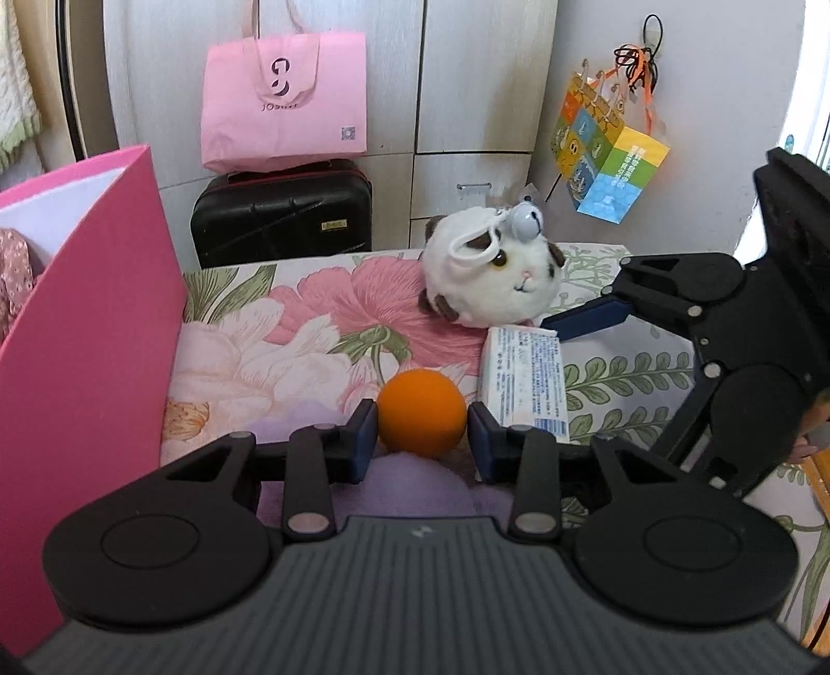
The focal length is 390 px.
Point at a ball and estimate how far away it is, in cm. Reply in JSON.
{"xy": [421, 412], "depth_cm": 14.3}
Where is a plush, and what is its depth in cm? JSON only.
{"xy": [492, 275], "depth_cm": 18.9}
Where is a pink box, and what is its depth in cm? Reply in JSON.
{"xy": [87, 333], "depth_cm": 10.1}
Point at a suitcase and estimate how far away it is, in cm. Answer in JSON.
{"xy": [282, 217], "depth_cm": 64.4}
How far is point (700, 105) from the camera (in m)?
0.432
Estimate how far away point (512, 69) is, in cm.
77.9
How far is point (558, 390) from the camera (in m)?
0.178
